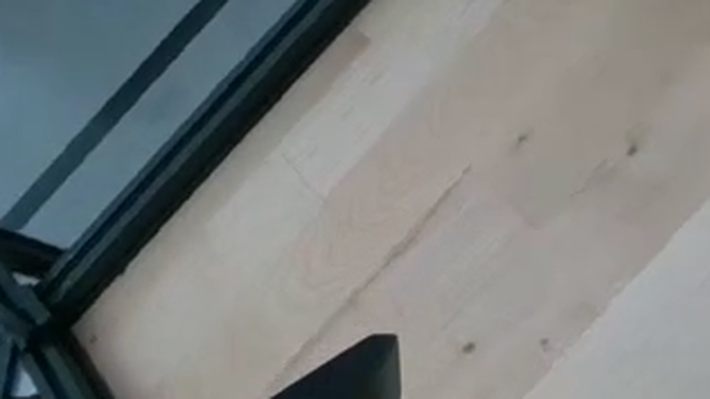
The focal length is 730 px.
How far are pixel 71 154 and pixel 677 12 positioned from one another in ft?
5.54

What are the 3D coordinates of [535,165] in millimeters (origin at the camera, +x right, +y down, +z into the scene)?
(81, -16, 324)

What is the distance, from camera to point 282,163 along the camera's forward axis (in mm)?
394

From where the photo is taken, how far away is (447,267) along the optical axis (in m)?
0.33

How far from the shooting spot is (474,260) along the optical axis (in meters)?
0.32

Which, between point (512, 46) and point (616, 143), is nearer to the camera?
point (616, 143)

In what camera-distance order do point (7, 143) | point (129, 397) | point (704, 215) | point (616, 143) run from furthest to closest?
point (7, 143), point (129, 397), point (616, 143), point (704, 215)

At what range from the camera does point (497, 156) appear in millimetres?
334

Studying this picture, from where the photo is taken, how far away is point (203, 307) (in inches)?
15.26

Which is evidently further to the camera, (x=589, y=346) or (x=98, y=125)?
(x=98, y=125)

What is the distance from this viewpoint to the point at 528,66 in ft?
1.12

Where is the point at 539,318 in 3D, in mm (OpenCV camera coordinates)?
(78, 50, 299)

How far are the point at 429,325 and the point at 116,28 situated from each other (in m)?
1.74

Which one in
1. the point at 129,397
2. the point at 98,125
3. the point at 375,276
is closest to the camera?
the point at 375,276

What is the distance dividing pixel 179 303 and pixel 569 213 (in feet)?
0.68

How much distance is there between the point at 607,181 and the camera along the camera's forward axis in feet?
1.00

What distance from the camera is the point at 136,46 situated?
183.4 cm

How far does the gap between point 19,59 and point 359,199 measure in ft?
6.20

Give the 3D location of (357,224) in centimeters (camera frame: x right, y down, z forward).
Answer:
(0.2, 1.2, 35.9)

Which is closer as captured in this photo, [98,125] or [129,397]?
[129,397]

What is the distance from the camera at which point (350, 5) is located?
15.80 inches

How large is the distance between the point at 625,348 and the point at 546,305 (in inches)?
1.51

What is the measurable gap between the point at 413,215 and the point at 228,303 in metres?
0.11
